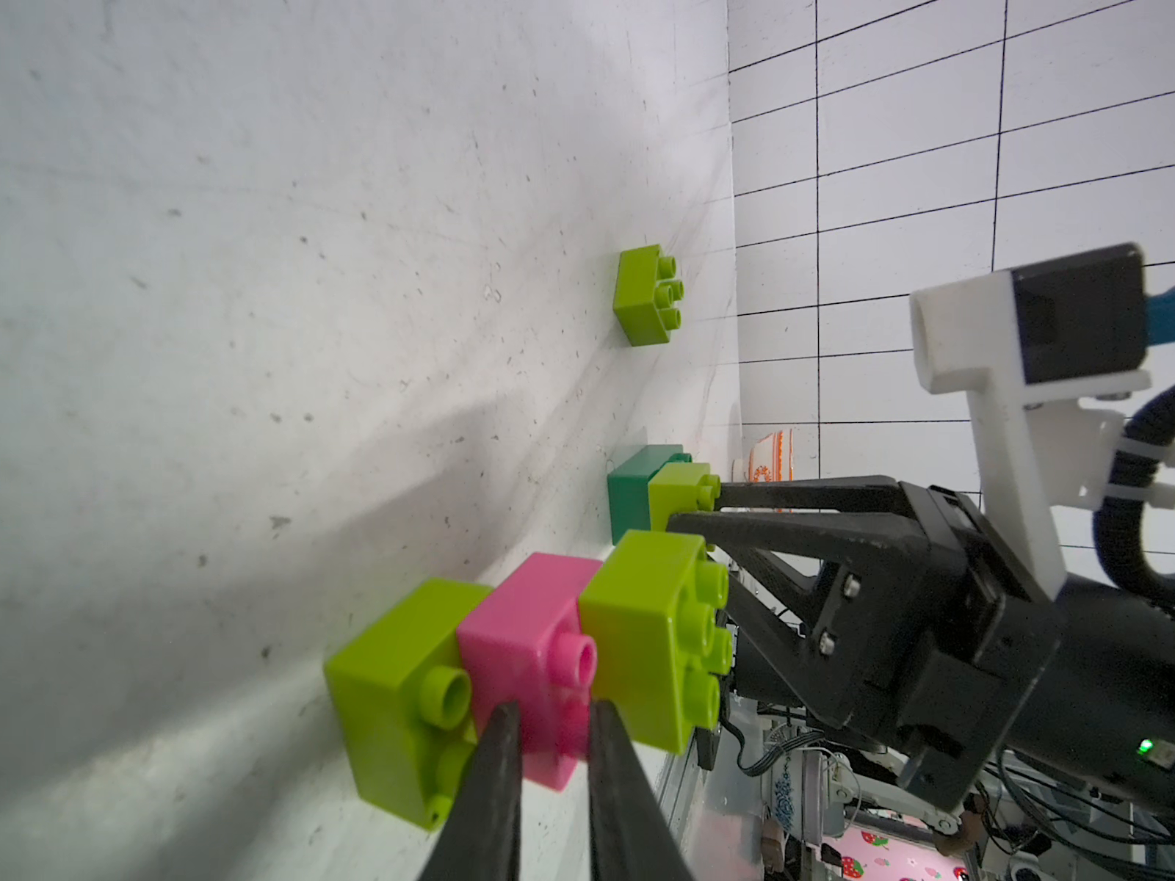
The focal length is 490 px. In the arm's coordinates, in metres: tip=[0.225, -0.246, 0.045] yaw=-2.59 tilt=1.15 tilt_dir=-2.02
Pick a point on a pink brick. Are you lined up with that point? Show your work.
Pink brick: pixel (521, 633)
Where the gripper would land, going straight down: (533, 721)
Offset right in the image ~ -0.006 m
Offset up in the image ~ 0.018 m
Image right, in the arm's axes = (cos(yaw), sin(yaw)) = (cos(-2.59), sin(-2.59)) = (-0.852, -0.524)
Image up, in the arm's axes = (-sin(yaw), cos(yaw)) = (0.524, -0.852)
Move = offset right * image right + offset up * image up = -0.006 * (-0.852, -0.524) + 0.018 * (0.524, -0.852) = (0.015, -0.012) m
Target = tip + move = (0.225, -0.246) + (0.015, -0.012) = (0.240, -0.258) m
Length of the move = sqrt(0.015**2 + (-0.012)**2) = 0.019 m
Lined up (within 0.02 m)? 0.019 < 0.02, so yes
